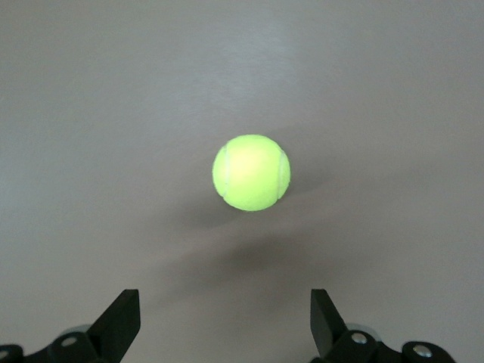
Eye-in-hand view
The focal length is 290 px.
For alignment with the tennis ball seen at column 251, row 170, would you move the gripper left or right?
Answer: Right.
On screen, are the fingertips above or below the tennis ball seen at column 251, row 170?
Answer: Below.
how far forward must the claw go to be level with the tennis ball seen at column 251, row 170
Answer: About 4 centimetres.
